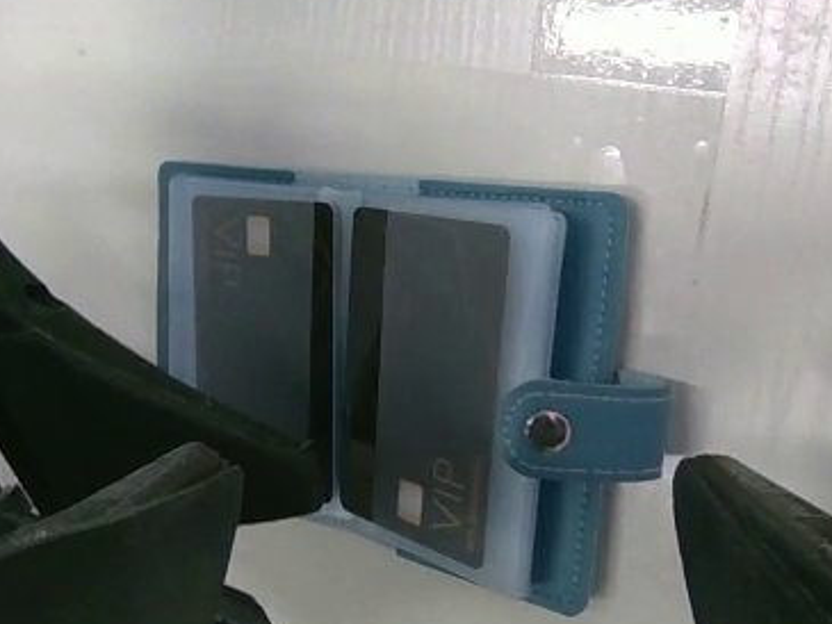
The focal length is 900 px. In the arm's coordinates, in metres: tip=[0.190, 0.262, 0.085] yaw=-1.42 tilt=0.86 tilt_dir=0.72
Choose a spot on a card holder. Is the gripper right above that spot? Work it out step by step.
Card holder: at (577, 424)
Going straight down, the gripper lands at: (585, 410)
Offset right in the picture: about -0.001 m
Offset up in the picture: about -0.003 m
Picture right, in the arm's axes = (cos(yaw), sin(yaw)) = (cos(-1.42), sin(-1.42)) = (0.150, -0.989)
Picture up, in the arm's axes = (-sin(yaw), cos(yaw)) = (0.989, 0.150)
Move = offset right * picture right + offset up * picture up = -0.001 * (0.150, -0.989) + (-0.003) * (0.989, 0.150) = (-0.003, 0.001) m
Goal = tip + move = (0.190, 0.262) + (-0.003, 0.001) = (0.187, 0.263) m
Length of the move = sqrt((-0.003)^2 + 0.001^2) = 0.003 m
Lined up (within 0.02 m)? 0.003 < 0.02, so yes
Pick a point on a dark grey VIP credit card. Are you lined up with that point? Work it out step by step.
Dark grey VIP credit card: at (425, 292)
Going straight down, the gripper lands at: (585, 410)
Offset right in the picture: about -0.051 m
Offset up in the picture: about 0.021 m
Picture right, in the arm's axes = (cos(yaw), sin(yaw)) = (cos(-1.42), sin(-1.42)) = (0.150, -0.989)
Picture up, in the arm's axes = (-sin(yaw), cos(yaw)) = (0.989, 0.150)
Move = offset right * picture right + offset up * picture up = -0.051 * (0.150, -0.989) + 0.021 * (0.989, 0.150) = (0.013, 0.054) m
Goal = tip + move = (0.190, 0.262) + (0.013, 0.054) = (0.203, 0.316) m
Length of the move = sqrt(0.013^2 + 0.054^2) = 0.056 m
Lined up (within 0.02 m)? 0.056 >= 0.02, so no
